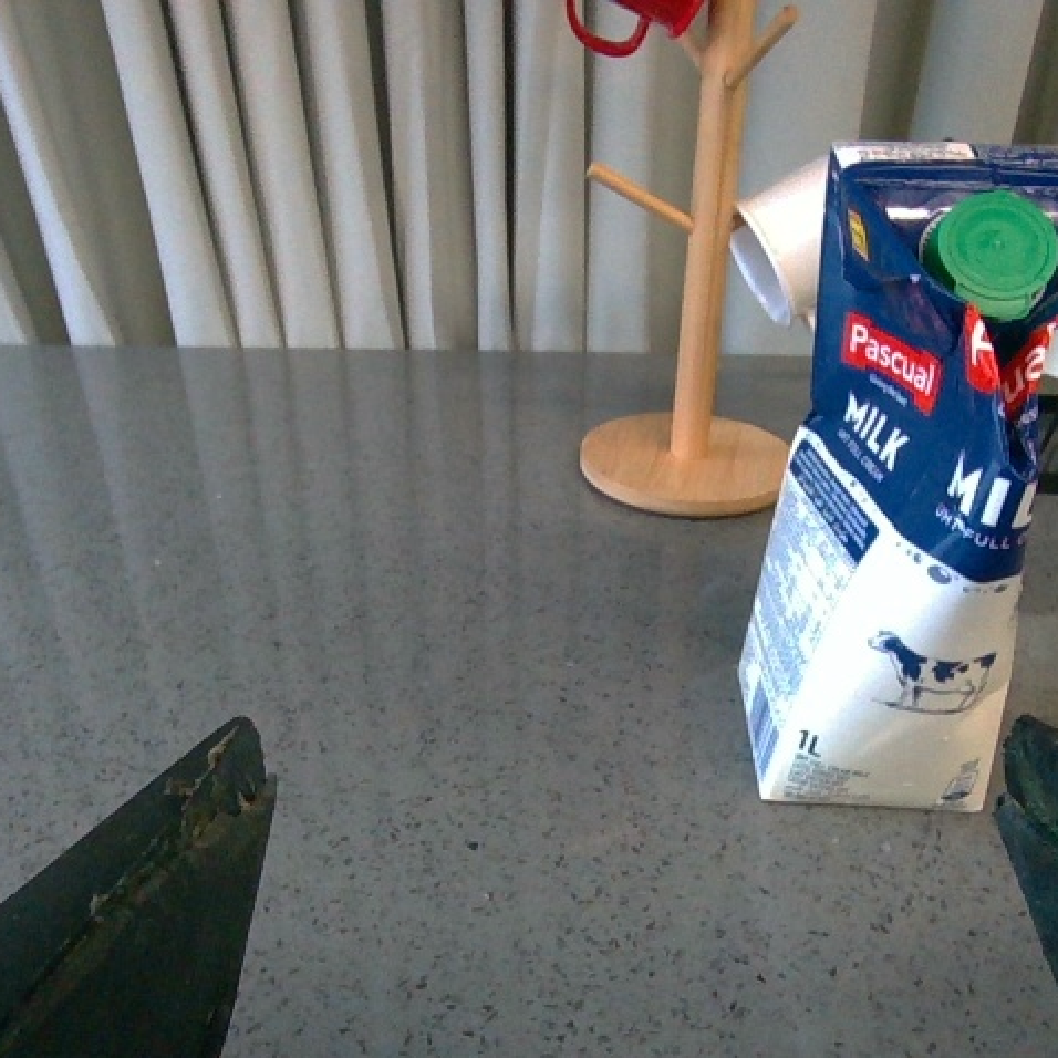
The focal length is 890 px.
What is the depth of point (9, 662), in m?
0.357
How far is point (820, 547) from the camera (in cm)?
27.4
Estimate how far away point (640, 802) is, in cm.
29.8
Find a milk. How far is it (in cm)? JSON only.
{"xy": [928, 474], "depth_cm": 22.6}
